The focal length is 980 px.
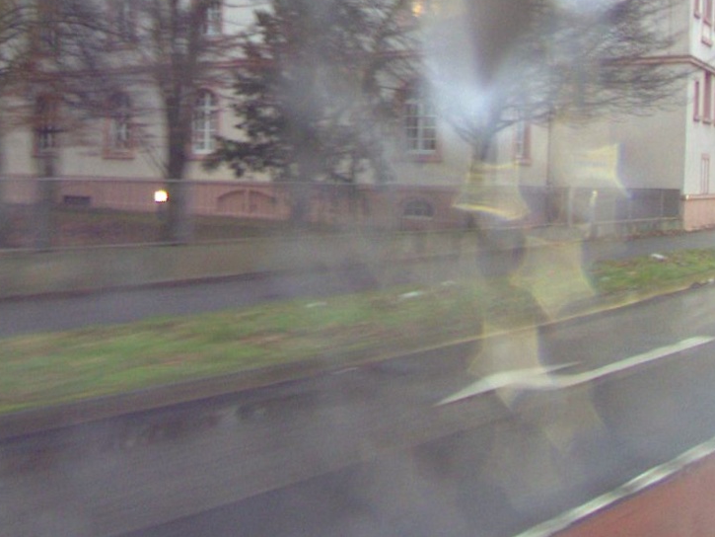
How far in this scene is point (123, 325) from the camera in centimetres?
872

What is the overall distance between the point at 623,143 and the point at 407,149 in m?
6.33

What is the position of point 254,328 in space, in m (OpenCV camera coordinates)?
(-0.94, 0.52, 8.92)

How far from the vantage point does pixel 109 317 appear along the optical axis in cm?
945

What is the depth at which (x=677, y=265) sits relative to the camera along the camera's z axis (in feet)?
56.5

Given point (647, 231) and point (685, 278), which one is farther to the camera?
point (647, 231)

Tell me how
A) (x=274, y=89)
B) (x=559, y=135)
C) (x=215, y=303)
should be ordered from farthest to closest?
(x=559, y=135) > (x=274, y=89) > (x=215, y=303)

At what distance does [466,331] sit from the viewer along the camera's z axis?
10.1 m

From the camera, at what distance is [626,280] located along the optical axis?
14.6 meters

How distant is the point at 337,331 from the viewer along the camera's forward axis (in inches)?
364

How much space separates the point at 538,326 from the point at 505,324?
818mm

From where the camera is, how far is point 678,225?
2855 centimetres

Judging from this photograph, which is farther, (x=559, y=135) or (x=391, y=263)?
(x=559, y=135)

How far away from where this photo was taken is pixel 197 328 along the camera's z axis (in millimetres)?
8857

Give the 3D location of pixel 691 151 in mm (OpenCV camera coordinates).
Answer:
(9130, -3235, 29617)

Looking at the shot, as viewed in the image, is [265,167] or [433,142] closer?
[265,167]

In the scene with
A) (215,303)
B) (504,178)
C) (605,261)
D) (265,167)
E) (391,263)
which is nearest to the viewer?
(215,303)

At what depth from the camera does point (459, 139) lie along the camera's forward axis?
28100mm

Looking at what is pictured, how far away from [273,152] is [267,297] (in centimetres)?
1401

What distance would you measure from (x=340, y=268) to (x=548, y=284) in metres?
2.89

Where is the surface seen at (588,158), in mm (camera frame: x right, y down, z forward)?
(6664, -3215, 30861)

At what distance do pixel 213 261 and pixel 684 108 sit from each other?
20.3m

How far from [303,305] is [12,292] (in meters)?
3.19
